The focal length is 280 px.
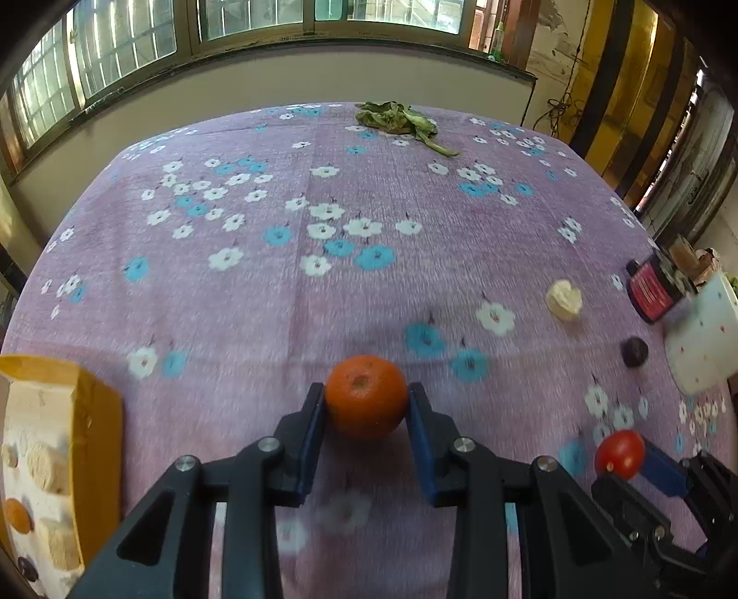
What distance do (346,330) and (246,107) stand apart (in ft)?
3.572

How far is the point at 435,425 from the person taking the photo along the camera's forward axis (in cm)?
9.0

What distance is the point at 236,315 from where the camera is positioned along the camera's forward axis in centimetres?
15.7

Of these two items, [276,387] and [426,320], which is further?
[426,320]

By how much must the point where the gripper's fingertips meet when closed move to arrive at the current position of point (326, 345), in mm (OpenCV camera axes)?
(-20, -19, 20)

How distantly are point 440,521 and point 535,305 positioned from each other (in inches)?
6.02

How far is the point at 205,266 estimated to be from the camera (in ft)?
0.581

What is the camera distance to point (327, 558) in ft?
0.303

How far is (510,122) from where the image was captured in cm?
91.3

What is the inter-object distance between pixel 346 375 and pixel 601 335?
203 mm

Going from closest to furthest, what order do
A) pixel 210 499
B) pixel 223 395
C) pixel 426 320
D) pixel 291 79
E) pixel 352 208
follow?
pixel 210 499
pixel 223 395
pixel 426 320
pixel 352 208
pixel 291 79

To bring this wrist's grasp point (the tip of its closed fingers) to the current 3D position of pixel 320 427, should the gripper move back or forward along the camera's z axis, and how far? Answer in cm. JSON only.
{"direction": "back", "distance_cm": 3.2}

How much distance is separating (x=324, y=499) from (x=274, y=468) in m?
0.054

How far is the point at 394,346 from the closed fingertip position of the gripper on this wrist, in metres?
0.033

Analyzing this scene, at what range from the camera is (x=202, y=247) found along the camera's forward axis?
0.187 m

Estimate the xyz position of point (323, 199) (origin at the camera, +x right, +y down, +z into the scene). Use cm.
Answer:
(-3.4, -9.8, 21.9)

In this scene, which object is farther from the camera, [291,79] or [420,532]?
[291,79]

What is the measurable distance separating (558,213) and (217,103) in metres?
1.129

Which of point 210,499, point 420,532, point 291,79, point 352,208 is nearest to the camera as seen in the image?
point 210,499

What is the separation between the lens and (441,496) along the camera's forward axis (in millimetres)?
65

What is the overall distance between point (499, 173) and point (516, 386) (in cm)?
25.5

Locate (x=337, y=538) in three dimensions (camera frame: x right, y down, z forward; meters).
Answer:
(-0.012, 0.100, 0.099)

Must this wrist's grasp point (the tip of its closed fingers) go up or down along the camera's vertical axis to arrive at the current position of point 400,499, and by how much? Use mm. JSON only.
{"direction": "down", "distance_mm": 50}

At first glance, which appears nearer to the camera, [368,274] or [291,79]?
[368,274]

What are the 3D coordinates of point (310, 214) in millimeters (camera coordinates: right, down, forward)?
(-42, -80, 208)

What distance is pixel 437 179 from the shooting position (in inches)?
9.79

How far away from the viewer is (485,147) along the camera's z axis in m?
0.311
